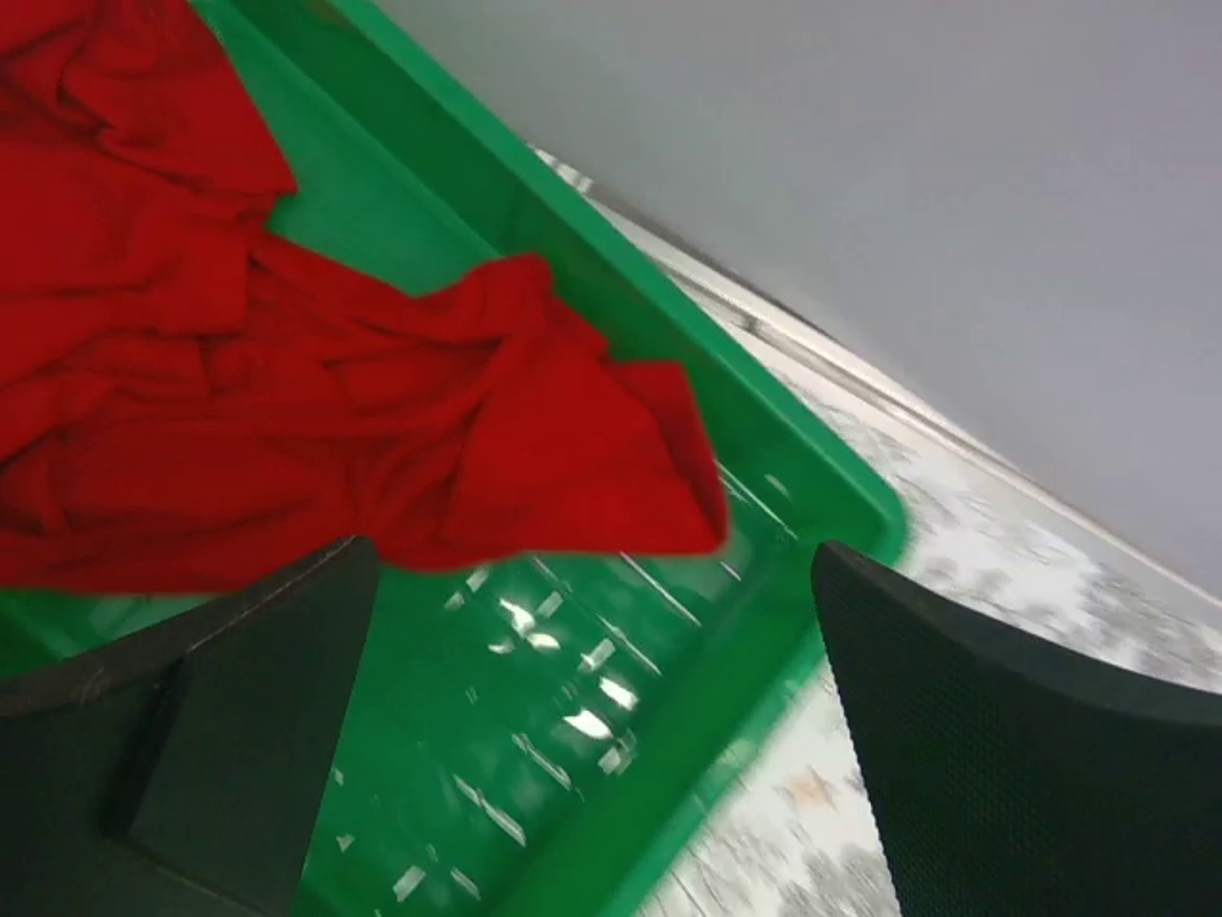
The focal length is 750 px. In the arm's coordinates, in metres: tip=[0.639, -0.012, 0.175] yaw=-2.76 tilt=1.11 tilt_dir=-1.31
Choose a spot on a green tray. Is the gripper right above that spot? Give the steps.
Green tray: at (558, 707)
Spot straight below the gripper: (506, 592)
Offset right in the image: about 0.021 m
Offset up in the image: about -0.043 m
Image right, in the arm's axes = (cos(yaw), sin(yaw)) = (cos(-2.76), sin(-2.76)) = (-0.928, -0.372)
Image up, in the arm's axes = (-sin(yaw), cos(yaw)) = (0.372, -0.928)
Move = offset right * image right + offset up * image up = 0.021 * (-0.928, -0.372) + (-0.043) * (0.372, -0.928) = (-0.035, 0.032) m
Goal = tip + move = (0.639, -0.012) + (-0.035, 0.032) = (0.604, 0.020) m
Length of the move = sqrt((-0.035)^2 + 0.032^2) = 0.047 m
Lined up (within 0.02 m)? 0.047 >= 0.02, so no
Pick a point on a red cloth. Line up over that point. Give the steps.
Red cloth: at (226, 402)
Spot straight below the gripper: (506, 592)
Offset right in the image: about -0.103 m
Offset up in the image: about 0.063 m
Image right, in the arm's axes = (cos(yaw), sin(yaw)) = (cos(-2.76), sin(-2.76)) = (-0.928, -0.372)
Image up, in the arm's axes = (-sin(yaw), cos(yaw)) = (0.372, -0.928)
Move = offset right * image right + offset up * image up = -0.103 * (-0.928, -0.372) + 0.063 * (0.372, -0.928) = (0.119, -0.020) m
Goal = tip + move = (0.639, -0.012) + (0.119, -0.020) = (0.758, -0.032) m
Length of the move = sqrt(0.119^2 + (-0.020)^2) = 0.121 m
Lined up to begin with (within 0.02 m)? 0.121 >= 0.02, so no
